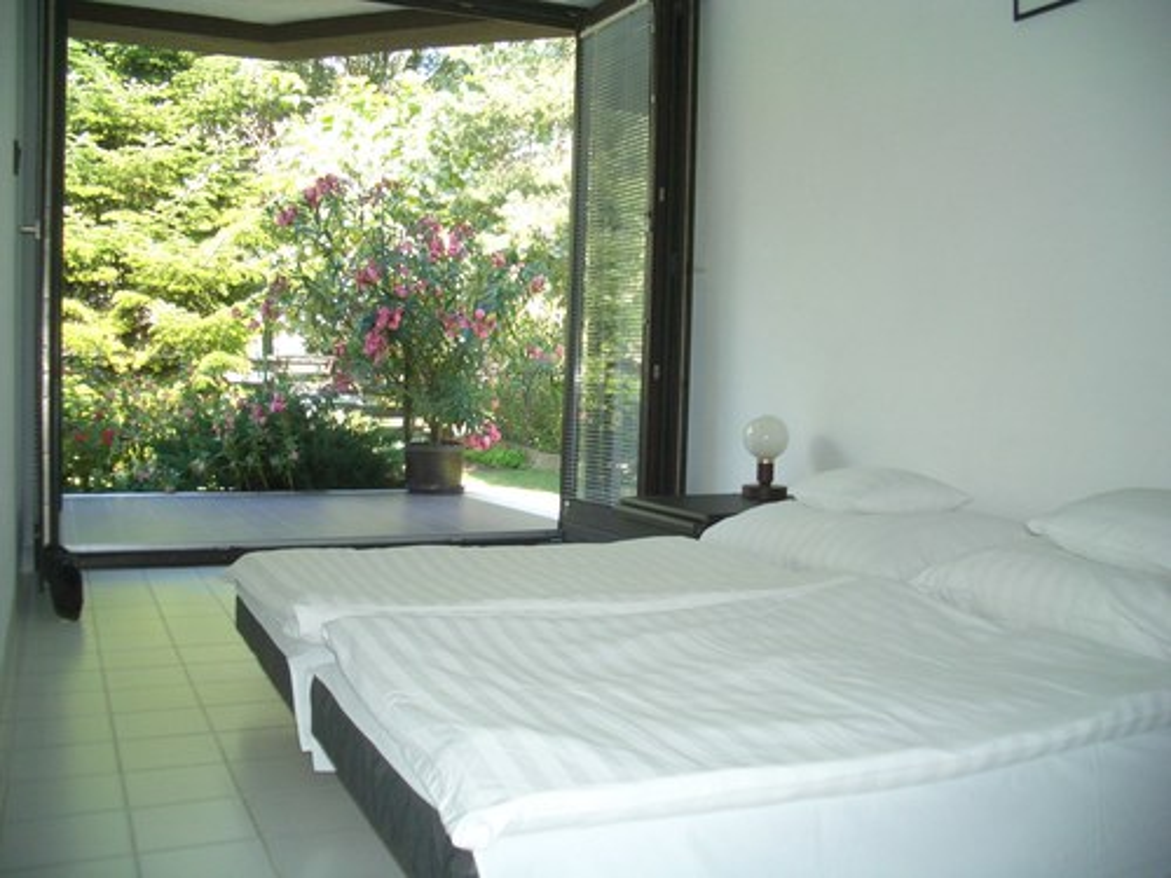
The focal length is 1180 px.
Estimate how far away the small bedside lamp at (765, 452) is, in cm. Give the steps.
Opposite edges: (765, 415), (764, 502)
Real size ≈ 28.8 cm
Apparent size = √((765 − 764)² + (502 − 415)²) = 87 px
Depth = focal length × real size ÷ apparent size = 1180 × 28.8 ÷ 87 = 390.6 cm
